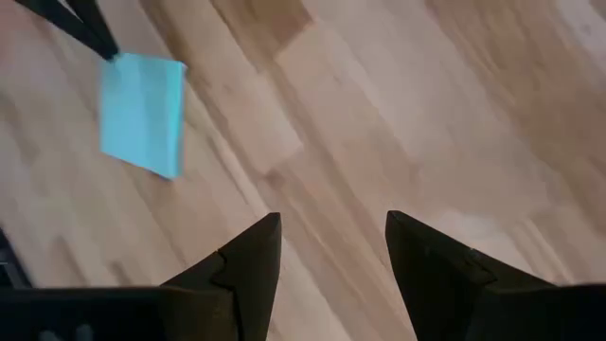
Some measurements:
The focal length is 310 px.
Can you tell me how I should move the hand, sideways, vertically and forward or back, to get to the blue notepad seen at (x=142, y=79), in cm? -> Left by 12.8 cm; up by 4.0 cm; forward by 12.7 cm
